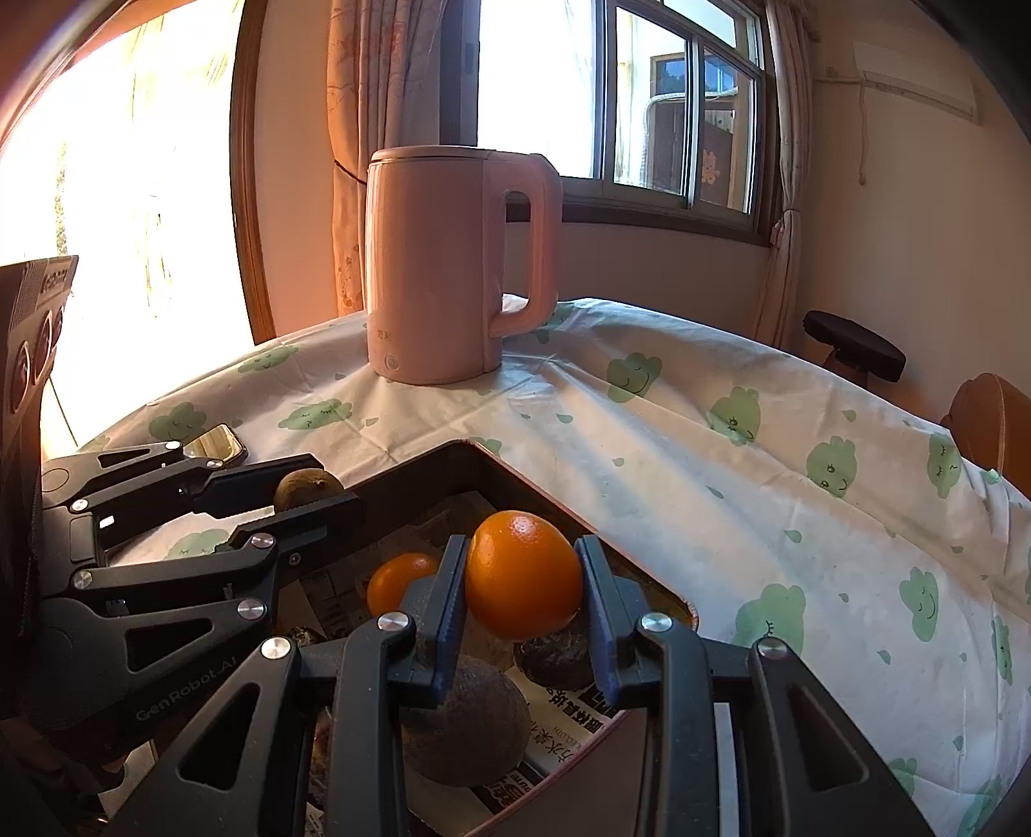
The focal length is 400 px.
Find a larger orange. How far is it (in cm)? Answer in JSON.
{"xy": [524, 573], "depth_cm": 9.6}
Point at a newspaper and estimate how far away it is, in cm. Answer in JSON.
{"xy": [580, 709], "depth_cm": 13.0}
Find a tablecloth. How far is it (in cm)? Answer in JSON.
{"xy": [741, 464], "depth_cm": 25.5}
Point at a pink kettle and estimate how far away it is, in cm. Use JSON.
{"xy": [452, 264], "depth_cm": 30.2}
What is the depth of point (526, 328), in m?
0.341
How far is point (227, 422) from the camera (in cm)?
29.3
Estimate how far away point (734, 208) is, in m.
1.599
